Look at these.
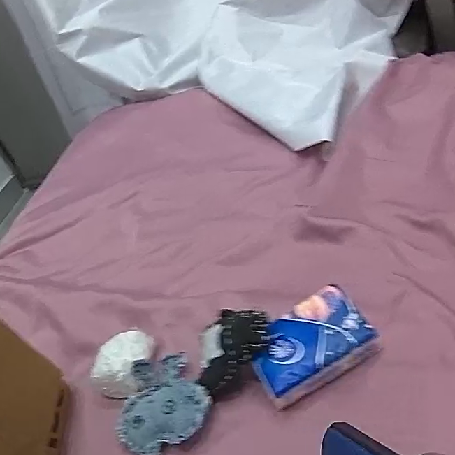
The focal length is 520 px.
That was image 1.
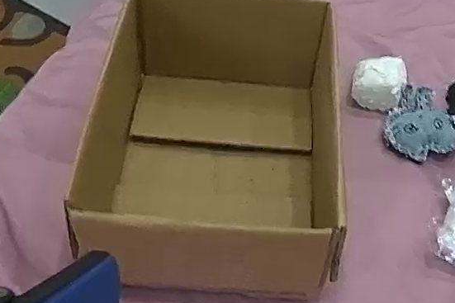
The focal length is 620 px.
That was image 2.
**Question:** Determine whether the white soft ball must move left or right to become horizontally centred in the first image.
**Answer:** Right

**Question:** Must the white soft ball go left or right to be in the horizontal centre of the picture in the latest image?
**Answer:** Left

